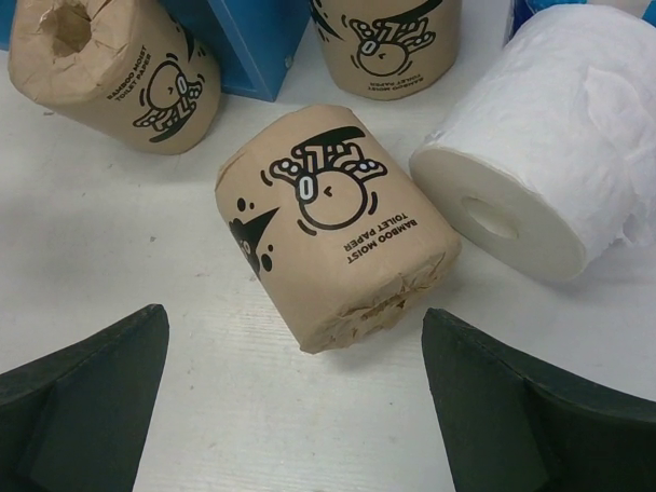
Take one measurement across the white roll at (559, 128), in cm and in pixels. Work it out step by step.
Actual size ≈ 10.2 cm
Endpoints: (491, 70), (652, 209)
Apparent size = sqrt((652 - 491)^2 + (209 - 70)^2) = 213 px
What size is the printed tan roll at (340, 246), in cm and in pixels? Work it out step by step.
Actual size ≈ 13.9 cm
Endpoints: (251, 141), (400, 316)
Apparent size = sqrt((400 - 251)^2 + (316 - 141)^2) = 230 px
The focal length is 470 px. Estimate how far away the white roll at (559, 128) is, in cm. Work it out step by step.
Distance from the camera = focal length * actual size / apparent size = 470 * 10.2 / 213 = 22.5 cm
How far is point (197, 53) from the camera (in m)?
0.34
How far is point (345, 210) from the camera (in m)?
0.23
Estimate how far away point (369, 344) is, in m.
0.31
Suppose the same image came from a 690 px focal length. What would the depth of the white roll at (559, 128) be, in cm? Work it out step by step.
Distance from the camera = focal length * actual size / apparent size = 690 * 10.2 / 213 = 33.0 cm
